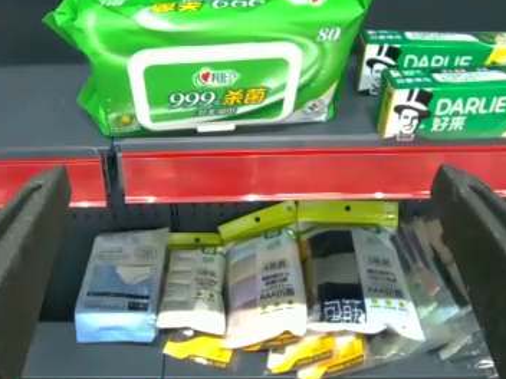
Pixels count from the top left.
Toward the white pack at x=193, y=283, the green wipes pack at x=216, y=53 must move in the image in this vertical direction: down.
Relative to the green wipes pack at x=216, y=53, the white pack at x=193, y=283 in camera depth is farther.
